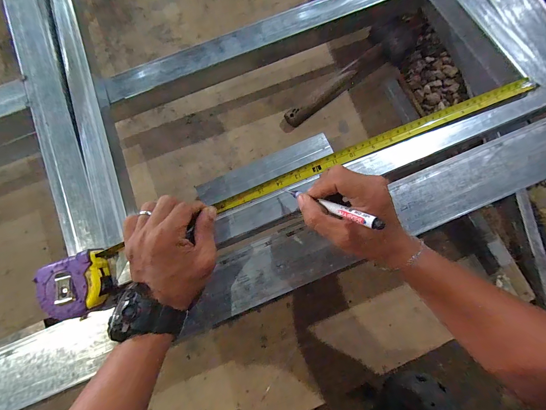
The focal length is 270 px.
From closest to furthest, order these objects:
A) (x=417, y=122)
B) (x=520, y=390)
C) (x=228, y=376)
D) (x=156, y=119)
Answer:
(x=520, y=390), (x=417, y=122), (x=228, y=376), (x=156, y=119)

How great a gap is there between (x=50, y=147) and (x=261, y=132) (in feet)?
1.172

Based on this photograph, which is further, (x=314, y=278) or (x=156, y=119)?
(x=156, y=119)

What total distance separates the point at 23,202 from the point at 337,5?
73.9cm

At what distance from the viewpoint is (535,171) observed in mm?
337

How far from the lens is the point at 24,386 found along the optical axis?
1.051 feet

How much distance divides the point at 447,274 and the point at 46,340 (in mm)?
476

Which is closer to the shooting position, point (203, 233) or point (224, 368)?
point (203, 233)

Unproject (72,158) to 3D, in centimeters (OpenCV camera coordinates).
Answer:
(-27.5, -6.5, 36.9)

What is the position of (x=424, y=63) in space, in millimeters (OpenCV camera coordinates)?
(360, -337, 624)

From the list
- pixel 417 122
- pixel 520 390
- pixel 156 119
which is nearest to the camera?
pixel 520 390

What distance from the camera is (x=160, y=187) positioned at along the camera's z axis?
54.9 centimetres

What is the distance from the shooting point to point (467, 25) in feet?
1.316

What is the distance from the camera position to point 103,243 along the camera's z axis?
33.3cm

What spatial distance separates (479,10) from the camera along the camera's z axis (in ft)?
1.266

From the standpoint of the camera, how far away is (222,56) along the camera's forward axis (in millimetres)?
445

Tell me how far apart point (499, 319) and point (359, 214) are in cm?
18.6

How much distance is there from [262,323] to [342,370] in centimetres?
17.1

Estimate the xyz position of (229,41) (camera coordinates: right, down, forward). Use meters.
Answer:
(-0.074, -0.280, 0.452)

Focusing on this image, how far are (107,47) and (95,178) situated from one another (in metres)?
0.435

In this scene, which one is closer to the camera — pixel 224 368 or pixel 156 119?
pixel 224 368

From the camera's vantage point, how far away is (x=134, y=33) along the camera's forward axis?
62.7 centimetres

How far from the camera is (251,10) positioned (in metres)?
0.630
